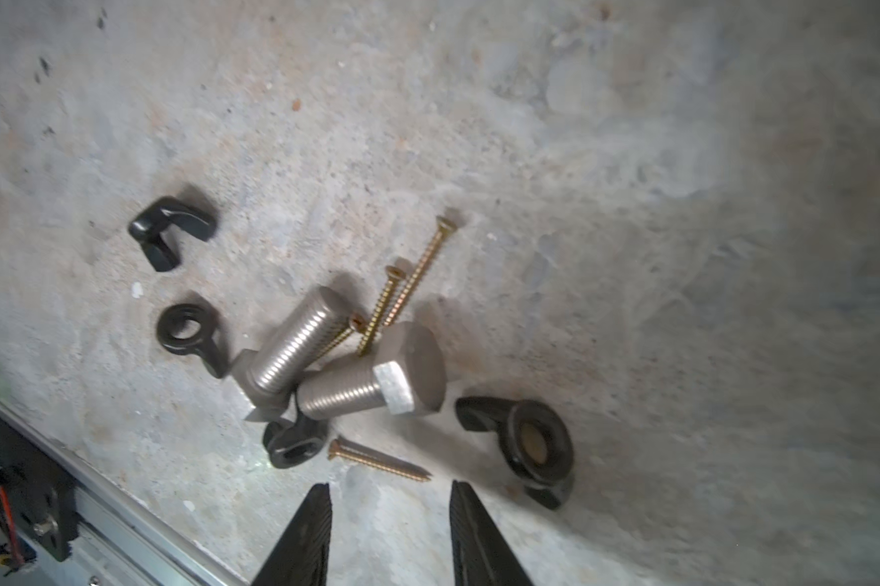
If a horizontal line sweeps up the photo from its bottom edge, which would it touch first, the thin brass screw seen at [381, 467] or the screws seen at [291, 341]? The thin brass screw.
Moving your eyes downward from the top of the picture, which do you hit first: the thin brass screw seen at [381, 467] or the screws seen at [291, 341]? The screws.
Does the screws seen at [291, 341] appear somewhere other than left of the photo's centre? No.
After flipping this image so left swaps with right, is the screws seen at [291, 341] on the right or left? Right.
